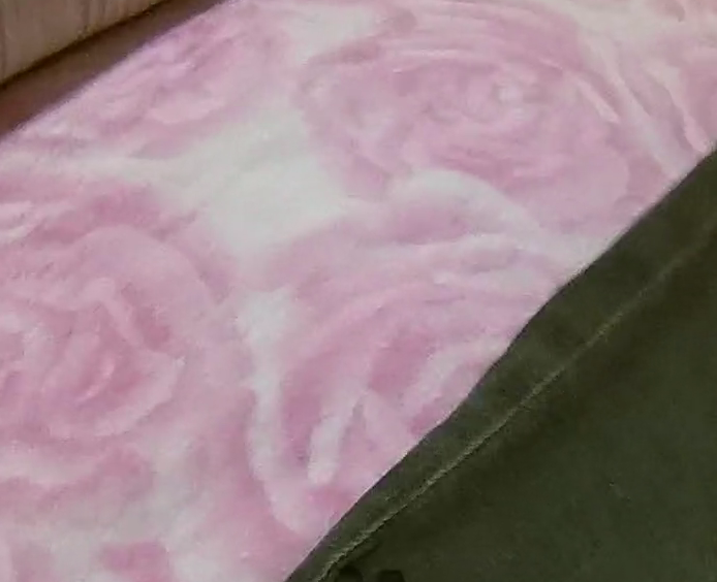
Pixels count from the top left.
[request] What's the distance to the surface at column 645, row 516 from the camera position, in inches?
[reply] 6.4
[request] What is the direct line distance between the surface at column 538, row 14 and the surface at column 223, row 480, in inches?
[reply] 9.3
[request] How far away from the viewer does the surface at column 538, row 14 sit, in inches?
[reply] 12.0
[request] depth check: the surface at column 121, row 465 beyond the surface at column 538, row 297? (Y/N)
[reply] N.
[request] The surface at column 20, row 453: more than 5in from the lens or not? (Y/N)
[reply] Y.
[request] Depth reading at the surface at column 223, row 480, in inches?
[reply] 6.6
